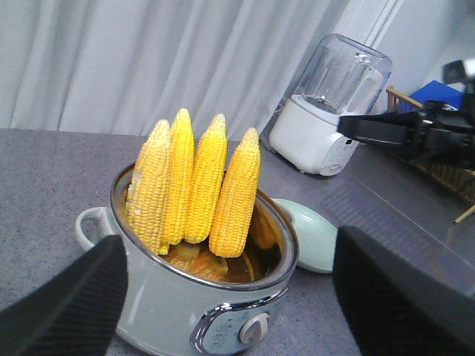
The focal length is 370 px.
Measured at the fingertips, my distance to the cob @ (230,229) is 37.8 centimeters.
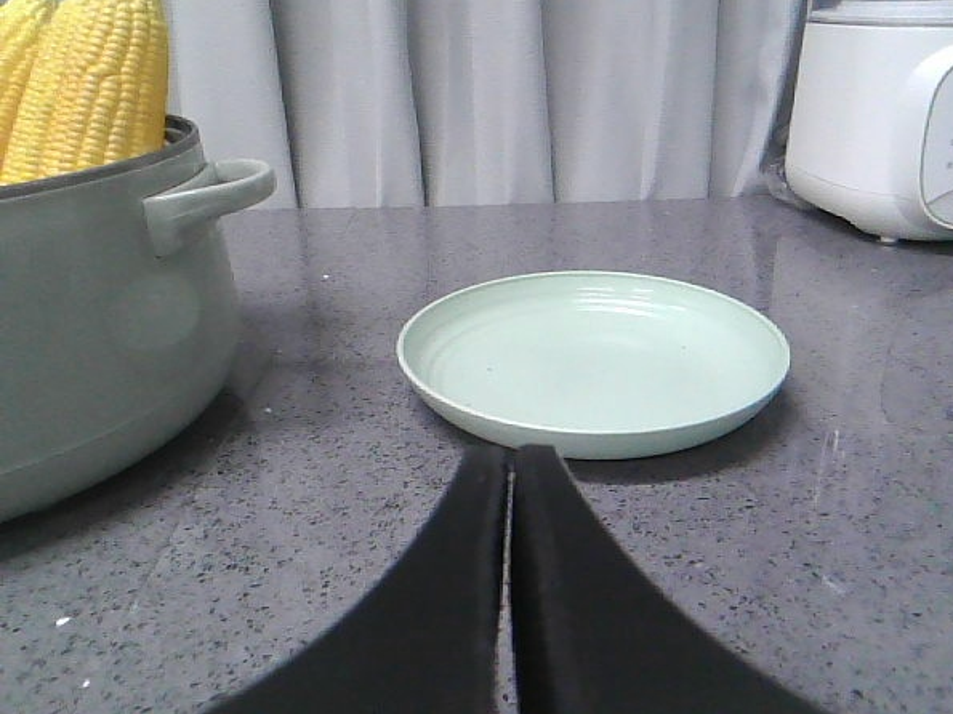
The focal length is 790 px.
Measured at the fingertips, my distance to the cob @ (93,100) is 32.4 centimeters.
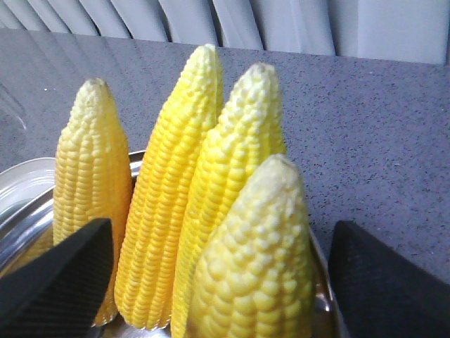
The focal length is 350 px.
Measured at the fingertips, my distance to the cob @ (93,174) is 10.9 centimeters.
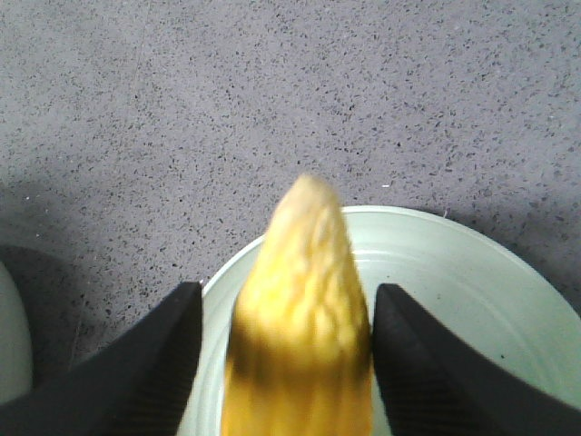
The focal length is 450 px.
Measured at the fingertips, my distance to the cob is 2.0 centimeters.
